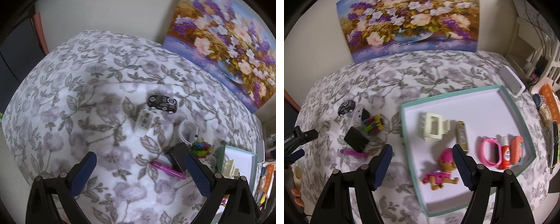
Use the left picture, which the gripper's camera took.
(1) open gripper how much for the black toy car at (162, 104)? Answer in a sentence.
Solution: I'd estimate 3.5 cm.
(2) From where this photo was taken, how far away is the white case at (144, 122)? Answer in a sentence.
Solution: I'd say 18.8 cm.
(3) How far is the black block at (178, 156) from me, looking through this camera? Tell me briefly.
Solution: 18.5 cm, roughly.
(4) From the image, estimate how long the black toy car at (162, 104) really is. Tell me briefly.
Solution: 6.9 cm.
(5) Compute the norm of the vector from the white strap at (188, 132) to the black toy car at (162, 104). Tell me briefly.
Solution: approx 9.3 cm
